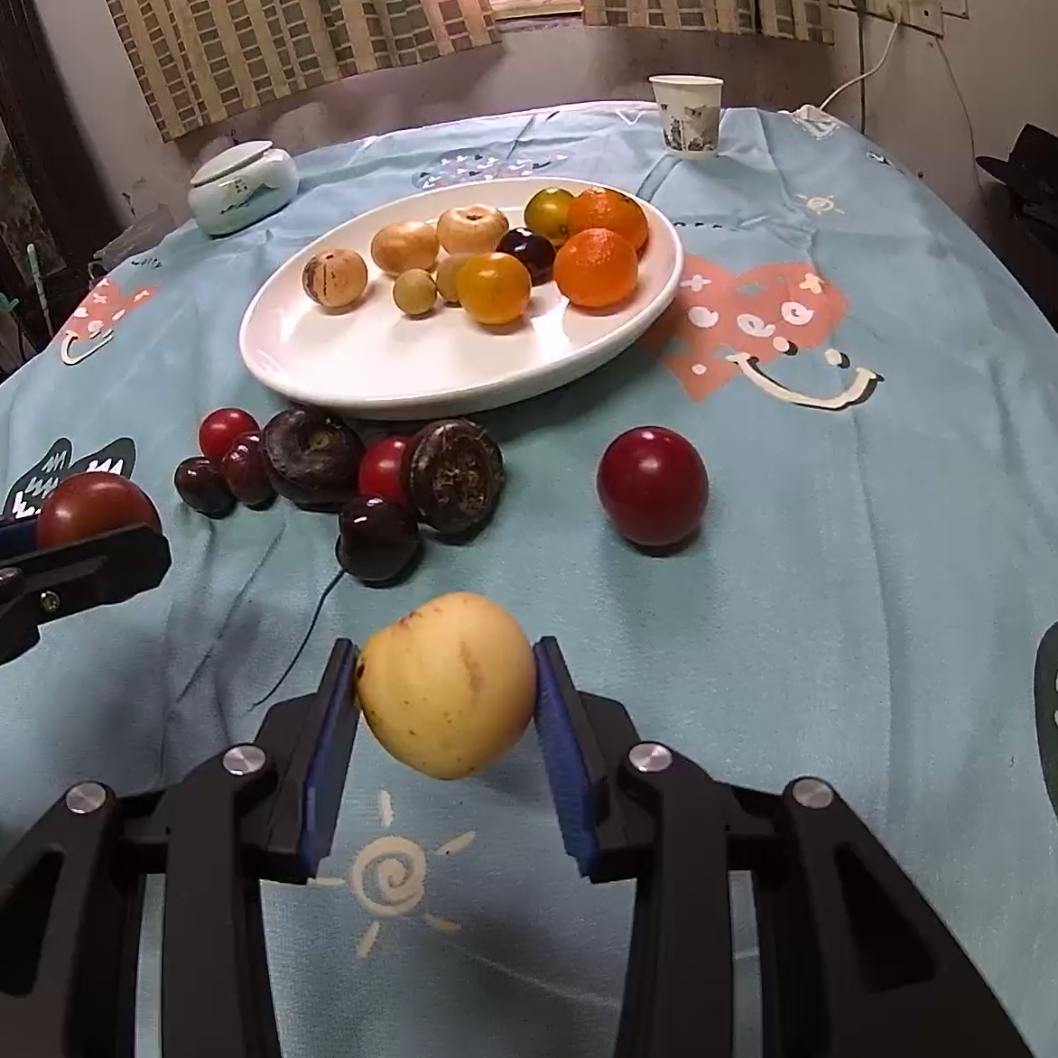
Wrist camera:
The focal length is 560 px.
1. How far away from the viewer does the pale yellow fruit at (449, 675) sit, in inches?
Approx. 4 in
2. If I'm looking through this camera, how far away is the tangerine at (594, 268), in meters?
Approx. 0.25 m
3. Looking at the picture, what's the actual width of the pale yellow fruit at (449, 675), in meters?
Approx. 0.04 m
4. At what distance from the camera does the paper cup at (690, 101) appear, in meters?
Approx. 0.37 m
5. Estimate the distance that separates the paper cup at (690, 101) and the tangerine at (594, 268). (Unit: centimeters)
Approx. 32 cm
